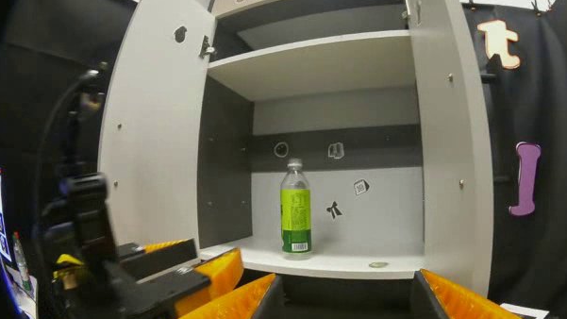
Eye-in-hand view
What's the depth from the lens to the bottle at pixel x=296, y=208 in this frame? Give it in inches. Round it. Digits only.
24
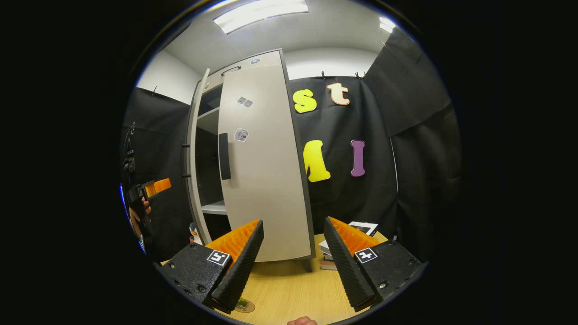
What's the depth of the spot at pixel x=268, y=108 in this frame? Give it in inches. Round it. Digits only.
14
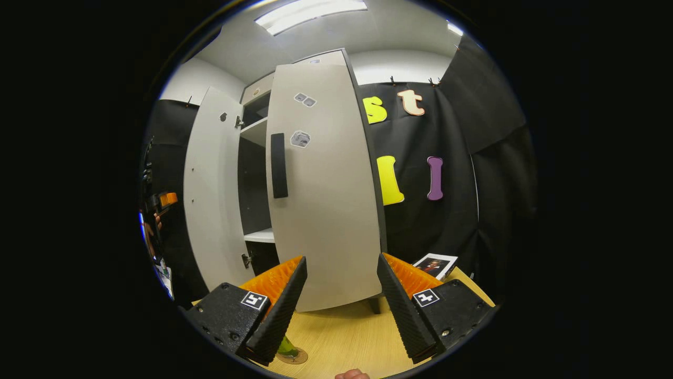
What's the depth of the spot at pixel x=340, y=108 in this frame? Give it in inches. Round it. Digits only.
12
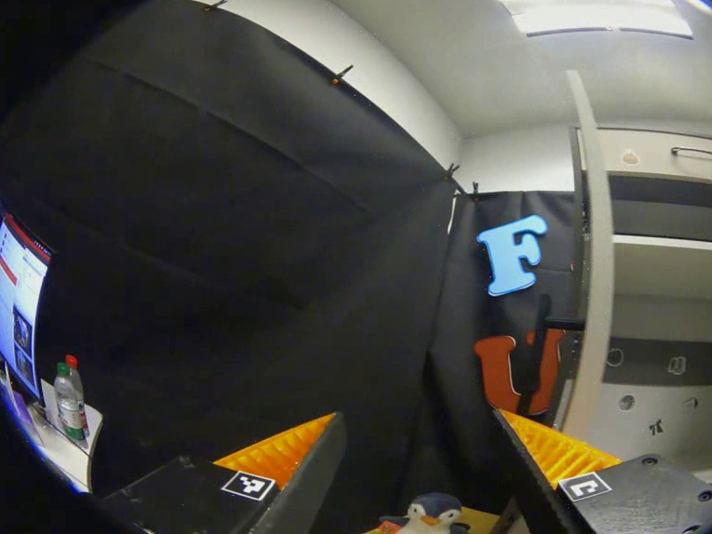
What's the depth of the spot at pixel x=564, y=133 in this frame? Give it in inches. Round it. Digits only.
58
